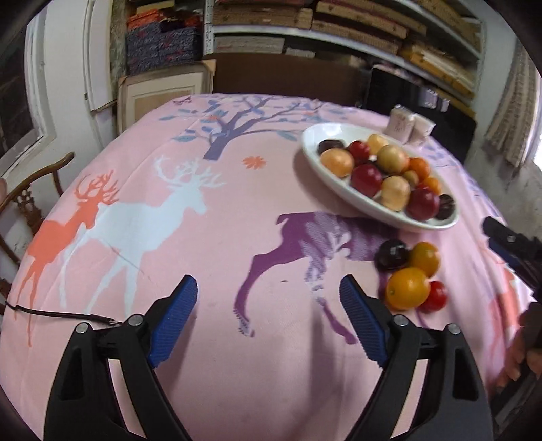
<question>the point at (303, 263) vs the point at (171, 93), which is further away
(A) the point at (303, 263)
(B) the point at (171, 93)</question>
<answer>(B) the point at (171, 93)</answer>
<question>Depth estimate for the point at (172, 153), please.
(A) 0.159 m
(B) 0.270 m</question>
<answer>(B) 0.270 m</answer>
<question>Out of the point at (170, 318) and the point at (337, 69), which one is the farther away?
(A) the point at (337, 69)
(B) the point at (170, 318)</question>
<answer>(A) the point at (337, 69)</answer>
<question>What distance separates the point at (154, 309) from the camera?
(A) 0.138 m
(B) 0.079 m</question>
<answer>(B) 0.079 m</answer>
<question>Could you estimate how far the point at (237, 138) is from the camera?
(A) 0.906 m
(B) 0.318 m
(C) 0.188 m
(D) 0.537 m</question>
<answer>(B) 0.318 m</answer>
